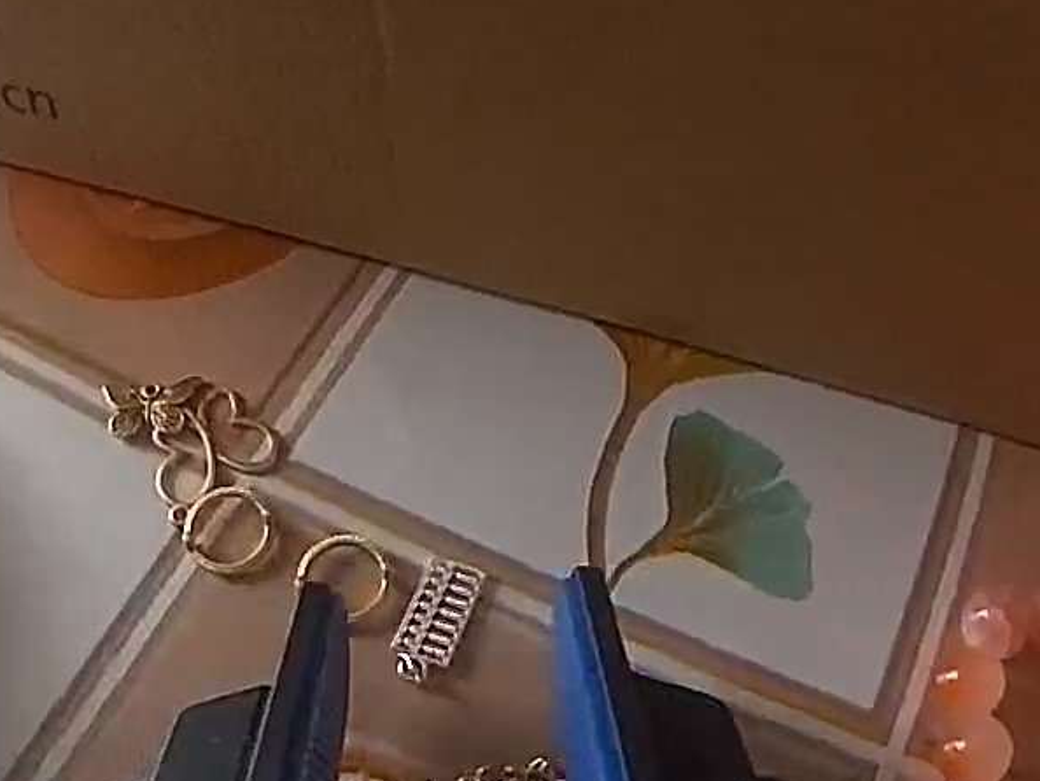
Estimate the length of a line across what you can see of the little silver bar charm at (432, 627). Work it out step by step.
Actual size ≈ 1.8 cm
Edges: (408, 682), (461, 564)
Size in the image = √((461 − 408)² + (682 − 564)²) = 129 px
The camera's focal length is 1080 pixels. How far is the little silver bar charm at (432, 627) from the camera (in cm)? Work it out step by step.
Depth = focal length × actual size ÷ size in the image = 1080 × 1.8 ÷ 129 = 15.1 cm
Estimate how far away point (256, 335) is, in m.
0.168
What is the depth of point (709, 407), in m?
0.156
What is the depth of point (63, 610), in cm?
14.3
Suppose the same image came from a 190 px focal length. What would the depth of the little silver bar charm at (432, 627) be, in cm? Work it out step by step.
Depth = focal length × actual size ÷ size in the image = 190 × 1.8 ÷ 129 = 2.7 cm
